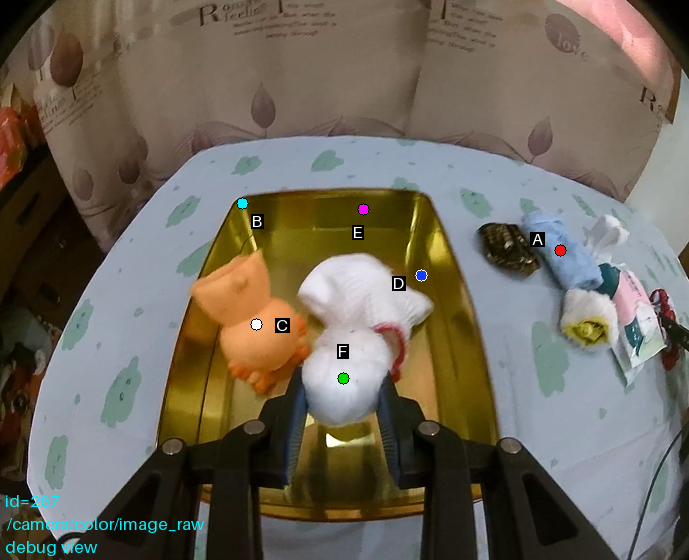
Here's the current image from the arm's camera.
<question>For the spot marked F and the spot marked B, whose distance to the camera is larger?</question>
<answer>spot marked B</answer>
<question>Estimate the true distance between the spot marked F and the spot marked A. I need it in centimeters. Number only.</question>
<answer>27.1</answer>
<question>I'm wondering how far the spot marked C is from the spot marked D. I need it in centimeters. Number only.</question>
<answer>14.7</answer>
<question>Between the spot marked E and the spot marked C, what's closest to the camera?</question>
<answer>spot marked C</answer>
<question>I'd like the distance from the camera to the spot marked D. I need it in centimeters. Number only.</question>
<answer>23.3</answer>
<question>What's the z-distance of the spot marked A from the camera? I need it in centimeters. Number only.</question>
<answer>22.4</answer>
